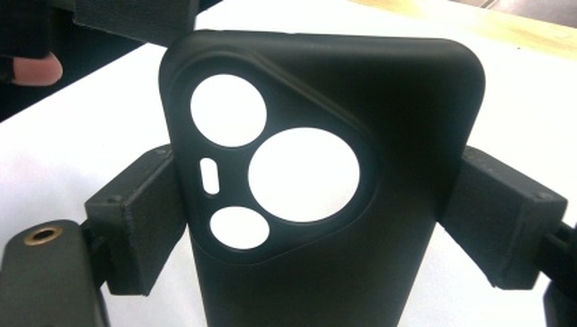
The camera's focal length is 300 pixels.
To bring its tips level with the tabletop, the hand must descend 11 centimeters.
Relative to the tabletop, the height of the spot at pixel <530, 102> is 0 centimeters.
